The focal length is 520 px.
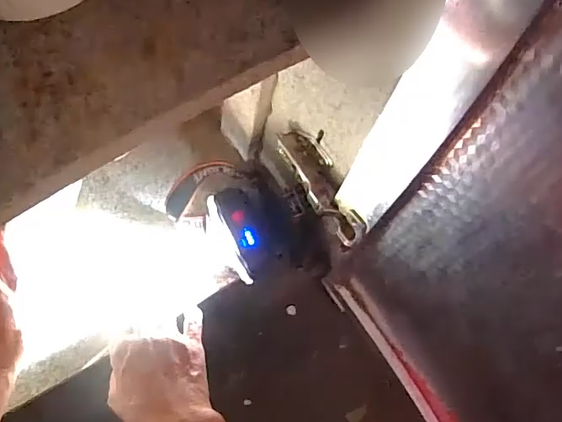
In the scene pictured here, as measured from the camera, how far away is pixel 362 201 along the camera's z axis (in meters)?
0.409

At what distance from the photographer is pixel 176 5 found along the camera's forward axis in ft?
0.878

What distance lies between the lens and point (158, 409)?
35.9 cm

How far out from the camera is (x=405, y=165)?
0.336 m

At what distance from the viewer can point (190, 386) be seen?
0.381 meters

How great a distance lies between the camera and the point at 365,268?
19.59 inches

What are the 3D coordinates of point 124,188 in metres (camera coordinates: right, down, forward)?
(-0.165, -0.025, 0.533)

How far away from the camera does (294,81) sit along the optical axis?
42.3 cm

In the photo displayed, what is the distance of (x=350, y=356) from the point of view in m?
0.650

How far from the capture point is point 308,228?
1.708ft
